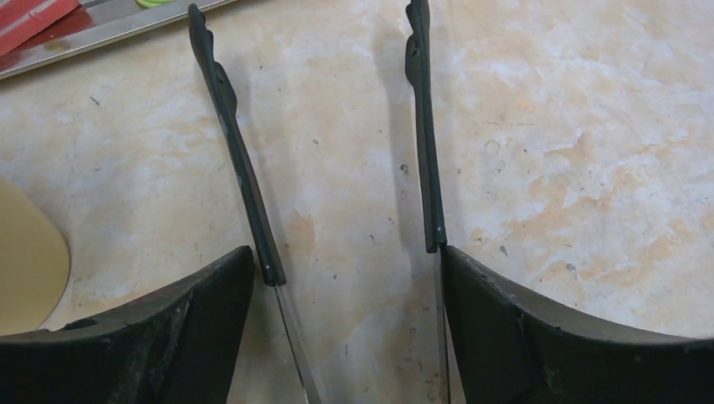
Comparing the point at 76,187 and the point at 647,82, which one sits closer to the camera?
the point at 76,187

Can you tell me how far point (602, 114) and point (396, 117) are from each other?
107 millimetres

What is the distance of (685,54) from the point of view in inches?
8.00

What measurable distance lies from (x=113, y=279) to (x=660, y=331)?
0.23 meters

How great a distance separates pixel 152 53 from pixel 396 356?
195 millimetres

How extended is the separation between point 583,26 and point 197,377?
25.5cm

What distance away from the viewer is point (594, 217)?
0.16 metres

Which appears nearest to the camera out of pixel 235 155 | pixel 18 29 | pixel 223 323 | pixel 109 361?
pixel 109 361

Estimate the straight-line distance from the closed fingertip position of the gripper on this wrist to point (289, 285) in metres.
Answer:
0.03

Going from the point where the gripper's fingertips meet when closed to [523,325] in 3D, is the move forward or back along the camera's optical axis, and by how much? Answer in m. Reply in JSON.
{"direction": "back", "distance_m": 0.069}

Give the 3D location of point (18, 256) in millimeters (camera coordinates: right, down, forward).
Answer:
(-114, 17, 121)

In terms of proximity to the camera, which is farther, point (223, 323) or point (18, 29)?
point (18, 29)

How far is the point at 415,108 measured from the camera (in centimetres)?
18.2

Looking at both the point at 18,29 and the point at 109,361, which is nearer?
the point at 109,361

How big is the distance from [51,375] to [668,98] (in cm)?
26.3

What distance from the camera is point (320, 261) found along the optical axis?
0.15m

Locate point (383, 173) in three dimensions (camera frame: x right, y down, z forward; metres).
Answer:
(0.012, -0.014, 0.170)

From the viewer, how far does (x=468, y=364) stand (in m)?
0.12

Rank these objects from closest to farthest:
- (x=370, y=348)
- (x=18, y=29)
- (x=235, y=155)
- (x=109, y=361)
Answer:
(x=109, y=361) < (x=370, y=348) < (x=235, y=155) < (x=18, y=29)

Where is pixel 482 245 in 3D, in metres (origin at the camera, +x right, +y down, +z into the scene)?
(0.055, 0.018, 0.158)

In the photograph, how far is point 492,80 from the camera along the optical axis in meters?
0.19

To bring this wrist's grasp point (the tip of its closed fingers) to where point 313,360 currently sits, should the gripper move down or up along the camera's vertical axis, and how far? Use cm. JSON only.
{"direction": "down", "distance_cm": 3.9}

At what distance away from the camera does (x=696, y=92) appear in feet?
0.64

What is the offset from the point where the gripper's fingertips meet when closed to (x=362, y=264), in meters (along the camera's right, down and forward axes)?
(0.006, 0.005, 0.005)

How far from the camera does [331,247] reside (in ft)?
0.51

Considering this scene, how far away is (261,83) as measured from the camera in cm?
18.7

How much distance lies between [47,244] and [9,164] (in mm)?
62
